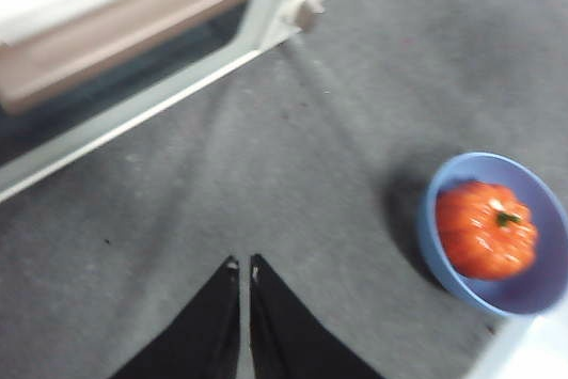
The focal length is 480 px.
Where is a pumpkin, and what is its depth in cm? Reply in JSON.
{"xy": [485, 230], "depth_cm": 39.3}
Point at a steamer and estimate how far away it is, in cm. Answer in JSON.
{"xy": [89, 58], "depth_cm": 20.5}
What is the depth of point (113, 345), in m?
0.342
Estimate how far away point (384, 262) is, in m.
0.423
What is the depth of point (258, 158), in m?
0.429
